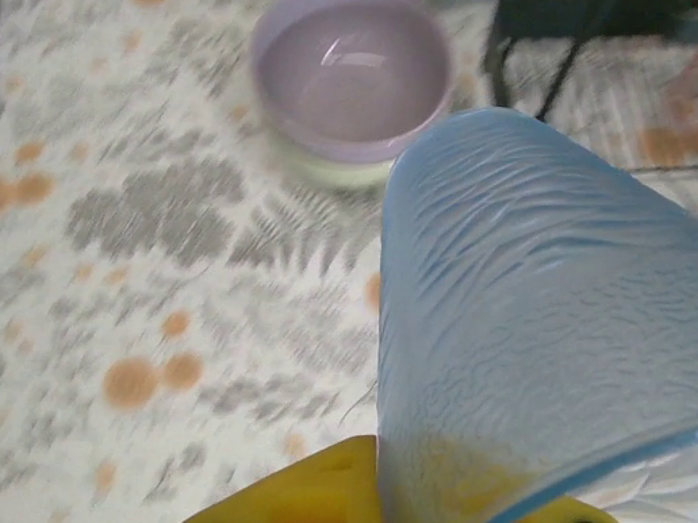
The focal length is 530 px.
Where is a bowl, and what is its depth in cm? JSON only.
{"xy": [351, 58], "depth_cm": 44.3}
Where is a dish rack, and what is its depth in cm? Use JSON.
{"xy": [586, 52], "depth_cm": 52.8}
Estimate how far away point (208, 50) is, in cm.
51.6
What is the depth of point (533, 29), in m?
0.490
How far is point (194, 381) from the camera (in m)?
0.407
